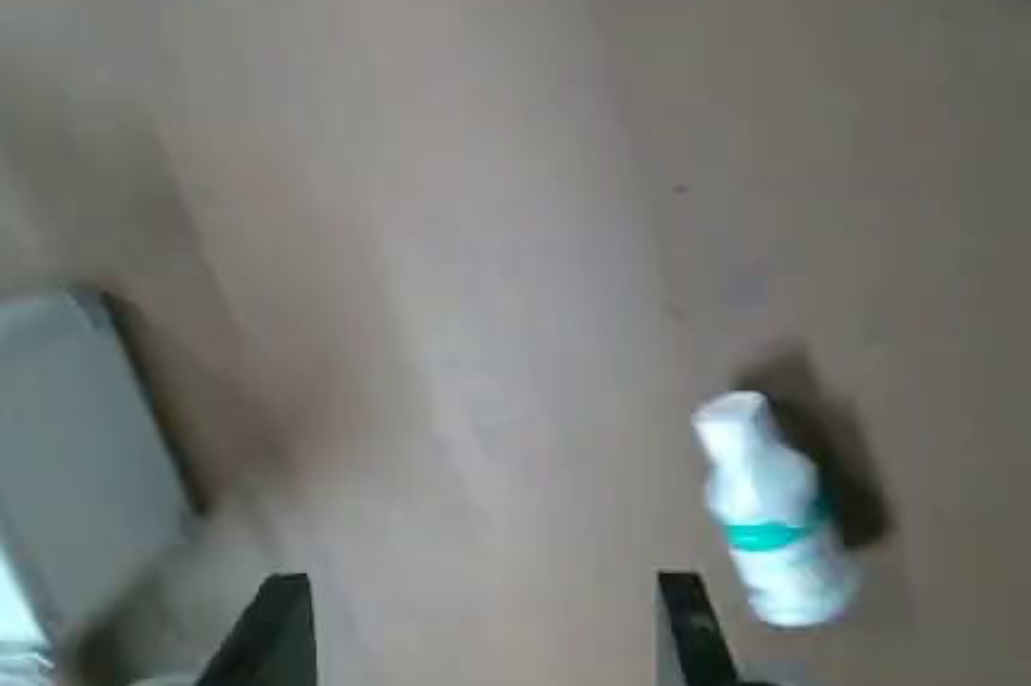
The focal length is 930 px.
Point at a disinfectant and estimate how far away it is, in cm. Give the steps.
Position in the image: (768, 504)
Endpoints: (720, 396), (822, 621)
Span in pixels = √((822 − 720)² + (621 − 396)²) = 247 px
Real span ≈ 10.6 cm
Distance from the camera = focal length × real span / span in pixels = 930 × 10.6 / 247 = 39.9 cm
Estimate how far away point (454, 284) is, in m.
0.446
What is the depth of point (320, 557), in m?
0.536
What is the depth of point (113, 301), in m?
0.518
